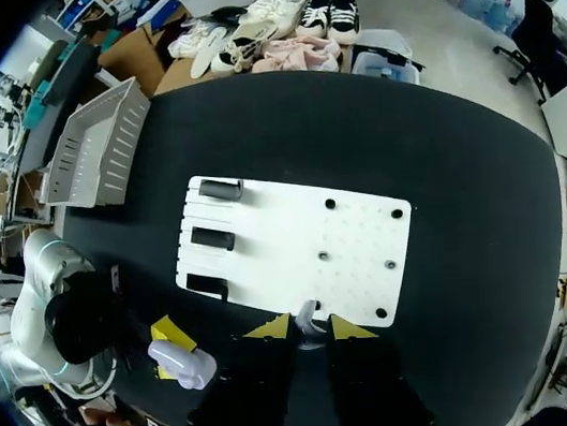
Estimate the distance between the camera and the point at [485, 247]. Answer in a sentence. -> Seen from the camera, the point at [485, 247] lies at a depth of 219 millimeters.
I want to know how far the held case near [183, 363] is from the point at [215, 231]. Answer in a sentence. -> The point at [215, 231] lies at a distance from the held case near [183, 363] of about 164 millimeters.
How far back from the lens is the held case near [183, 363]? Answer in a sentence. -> The picture puts the held case near [183, 363] at a depth of 125 millimeters.
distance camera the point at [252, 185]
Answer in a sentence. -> The estimated depth of the point at [252, 185] from the camera is 287 millimeters.
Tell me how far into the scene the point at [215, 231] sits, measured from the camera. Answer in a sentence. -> In this image, the depth of the point at [215, 231] is roughly 267 millimeters.
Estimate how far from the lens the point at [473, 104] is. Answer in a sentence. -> The point at [473, 104] sits 246 millimeters from the camera.
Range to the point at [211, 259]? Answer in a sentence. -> The camera sees the point at [211, 259] at a depth of 286 millimeters.
